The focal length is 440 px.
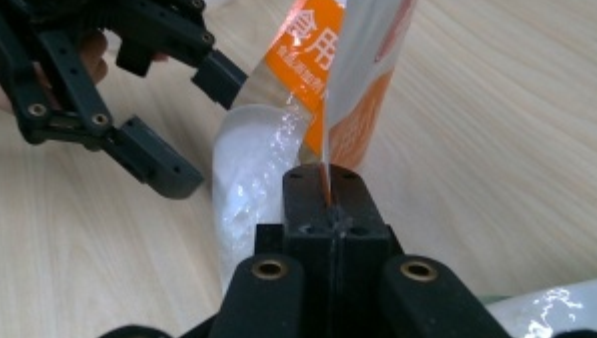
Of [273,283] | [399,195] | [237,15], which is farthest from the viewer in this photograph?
[237,15]

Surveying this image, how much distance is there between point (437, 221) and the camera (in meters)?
0.232

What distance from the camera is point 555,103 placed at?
0.271m

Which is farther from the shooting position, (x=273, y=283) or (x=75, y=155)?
(x=75, y=155)

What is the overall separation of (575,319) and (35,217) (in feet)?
0.909

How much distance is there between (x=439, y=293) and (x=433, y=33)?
0.948ft

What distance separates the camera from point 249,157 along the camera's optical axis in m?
0.168

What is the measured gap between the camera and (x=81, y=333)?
213mm

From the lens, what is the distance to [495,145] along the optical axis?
0.257m

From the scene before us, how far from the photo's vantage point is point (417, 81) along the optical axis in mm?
293

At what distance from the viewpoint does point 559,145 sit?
0.830 ft

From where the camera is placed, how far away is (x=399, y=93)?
288 millimetres

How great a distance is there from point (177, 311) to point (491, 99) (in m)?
0.224

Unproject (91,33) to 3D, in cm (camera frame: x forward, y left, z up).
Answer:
(21.4, 10.5, 6.9)

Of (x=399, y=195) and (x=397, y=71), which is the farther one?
(x=397, y=71)

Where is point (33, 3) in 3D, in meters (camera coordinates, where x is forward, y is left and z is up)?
(0.173, 0.110, 0.069)

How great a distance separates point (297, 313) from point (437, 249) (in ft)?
0.582

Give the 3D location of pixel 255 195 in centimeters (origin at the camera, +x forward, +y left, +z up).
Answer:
(16.6, 1.7, -1.0)

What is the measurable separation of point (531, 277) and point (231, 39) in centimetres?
25.8

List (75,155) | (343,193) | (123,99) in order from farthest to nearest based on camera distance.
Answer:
(123,99) → (75,155) → (343,193)

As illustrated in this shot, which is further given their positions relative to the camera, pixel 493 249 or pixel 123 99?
pixel 123 99

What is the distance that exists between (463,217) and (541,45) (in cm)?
15.0

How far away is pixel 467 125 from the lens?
267mm
